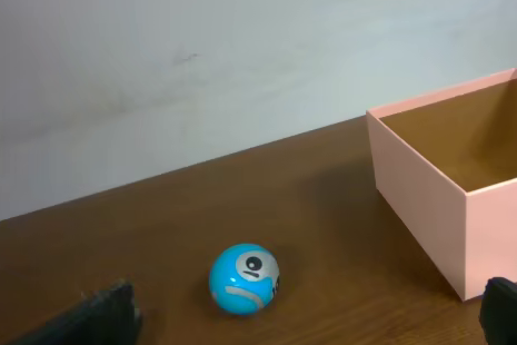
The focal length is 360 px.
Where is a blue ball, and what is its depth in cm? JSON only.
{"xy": [244, 281], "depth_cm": 28.5}
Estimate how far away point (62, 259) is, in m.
0.449
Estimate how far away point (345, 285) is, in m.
0.323
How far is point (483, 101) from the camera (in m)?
0.417
